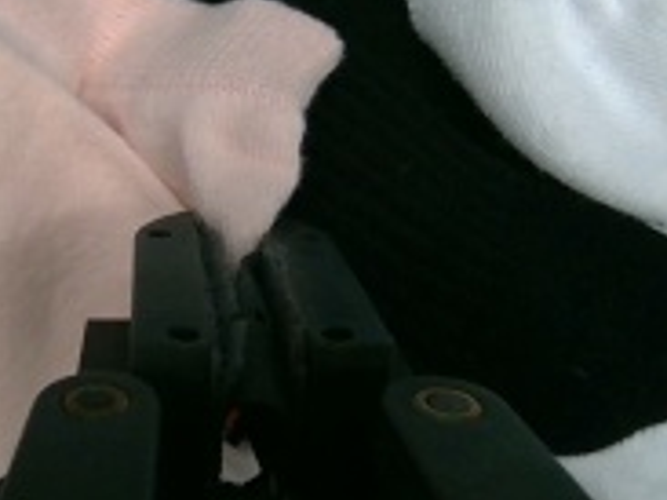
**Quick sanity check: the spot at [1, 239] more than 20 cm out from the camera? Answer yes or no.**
No

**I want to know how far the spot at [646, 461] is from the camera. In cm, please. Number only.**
14.8

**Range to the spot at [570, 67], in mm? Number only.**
122

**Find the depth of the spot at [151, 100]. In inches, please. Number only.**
3.5

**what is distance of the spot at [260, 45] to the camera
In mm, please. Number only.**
91

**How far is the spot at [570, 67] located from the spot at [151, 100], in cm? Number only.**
6.3

